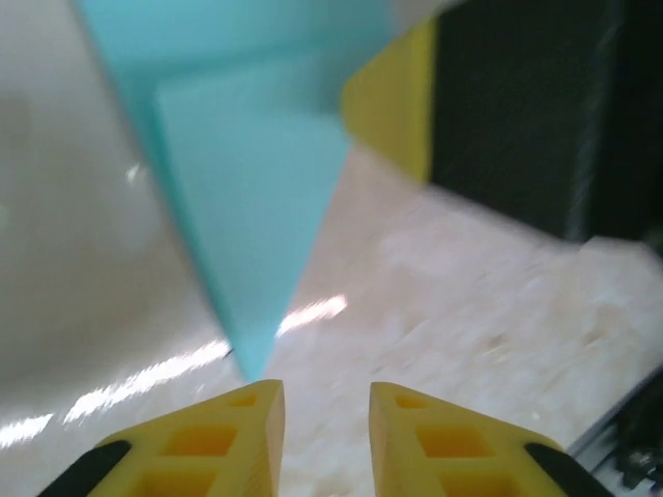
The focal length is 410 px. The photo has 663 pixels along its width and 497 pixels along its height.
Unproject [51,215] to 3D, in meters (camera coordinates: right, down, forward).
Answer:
(-0.068, -0.009, 0.100)

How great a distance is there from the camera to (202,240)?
0.396 feet

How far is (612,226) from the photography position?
80 mm

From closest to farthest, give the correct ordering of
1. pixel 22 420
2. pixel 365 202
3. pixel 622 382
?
1. pixel 22 420
2. pixel 365 202
3. pixel 622 382

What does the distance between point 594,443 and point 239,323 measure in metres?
0.296

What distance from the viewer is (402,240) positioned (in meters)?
0.162

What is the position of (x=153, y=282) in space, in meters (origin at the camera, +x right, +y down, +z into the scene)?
(-0.049, 0.009, 0.116)

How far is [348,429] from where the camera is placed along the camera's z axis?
163 mm

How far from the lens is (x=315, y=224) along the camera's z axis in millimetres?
140

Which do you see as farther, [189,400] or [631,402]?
[631,402]

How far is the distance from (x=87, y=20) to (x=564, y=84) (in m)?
0.107

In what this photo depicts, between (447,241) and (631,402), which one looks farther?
(631,402)

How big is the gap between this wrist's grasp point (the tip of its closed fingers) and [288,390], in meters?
0.055

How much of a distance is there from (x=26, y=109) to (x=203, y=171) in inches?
1.70

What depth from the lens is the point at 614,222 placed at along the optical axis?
0.263 feet

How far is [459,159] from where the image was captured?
81 mm

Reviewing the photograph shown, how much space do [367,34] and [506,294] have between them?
0.139 meters

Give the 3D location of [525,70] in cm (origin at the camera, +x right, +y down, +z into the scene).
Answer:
(3.5, -3.1, 7.0)

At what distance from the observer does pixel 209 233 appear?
0.399 feet

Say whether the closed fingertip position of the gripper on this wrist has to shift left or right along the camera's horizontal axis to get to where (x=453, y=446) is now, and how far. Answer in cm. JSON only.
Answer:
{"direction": "right", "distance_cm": 2.2}

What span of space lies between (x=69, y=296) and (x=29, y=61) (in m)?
0.057

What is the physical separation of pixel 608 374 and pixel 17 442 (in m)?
0.335

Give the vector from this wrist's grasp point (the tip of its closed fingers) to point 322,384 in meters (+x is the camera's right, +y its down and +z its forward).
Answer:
(-0.002, 0.015, 0.059)

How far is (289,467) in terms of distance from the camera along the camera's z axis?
150 millimetres

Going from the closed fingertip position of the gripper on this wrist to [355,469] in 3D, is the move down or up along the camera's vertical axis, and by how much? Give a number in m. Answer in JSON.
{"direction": "down", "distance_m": 0.056}

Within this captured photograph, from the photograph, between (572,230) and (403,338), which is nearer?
(572,230)

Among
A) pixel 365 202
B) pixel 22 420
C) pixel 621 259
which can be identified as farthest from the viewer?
pixel 621 259
